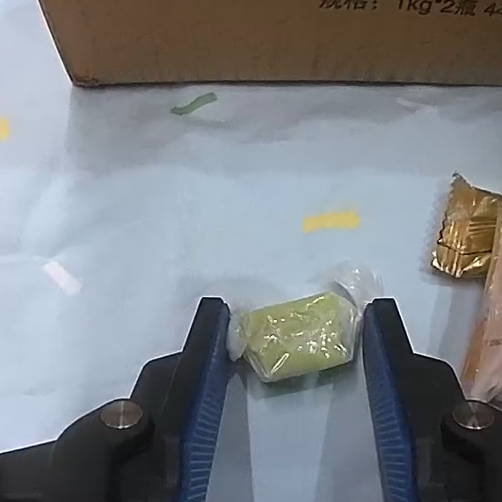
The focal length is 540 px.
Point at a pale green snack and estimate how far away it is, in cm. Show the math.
Location: (304, 335)
Edges: (243, 351), (354, 323)
Size in the image = √((354 - 243)² + (351 - 323)²) = 114 px
Real size ≈ 2.7 cm
Distance = focal length × real size / size in the image = 540 × 2.7 / 114 = 12.8 cm
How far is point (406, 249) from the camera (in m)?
0.143
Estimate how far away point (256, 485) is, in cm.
10.9
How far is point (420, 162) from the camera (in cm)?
15.8
